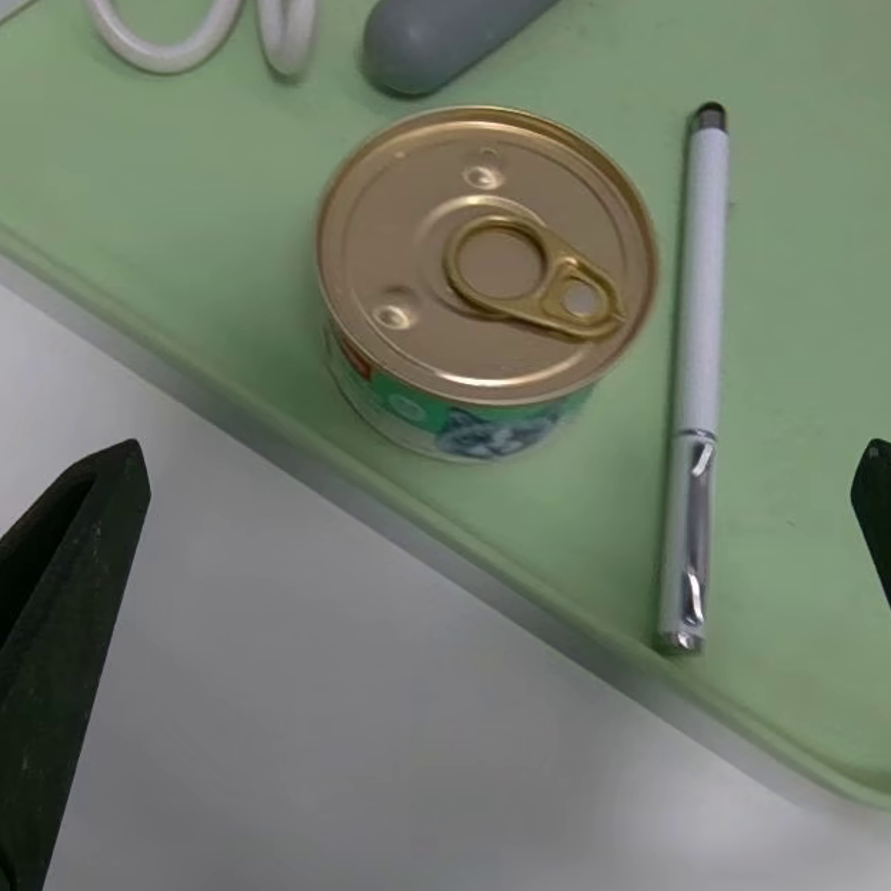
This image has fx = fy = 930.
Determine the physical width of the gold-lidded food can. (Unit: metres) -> 0.064 meters
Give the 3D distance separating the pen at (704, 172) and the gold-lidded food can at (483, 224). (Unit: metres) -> 0.076 meters
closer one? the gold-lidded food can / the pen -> the gold-lidded food can
